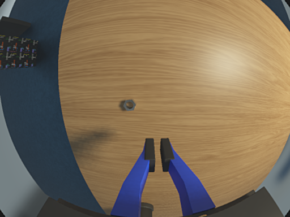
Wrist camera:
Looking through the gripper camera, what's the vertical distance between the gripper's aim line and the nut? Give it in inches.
That's 0.8 inches up, gripper frame.
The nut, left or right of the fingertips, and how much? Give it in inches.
Roughly 1.8 inches left.
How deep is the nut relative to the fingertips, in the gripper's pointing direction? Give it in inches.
Approximately 3.1 inches.
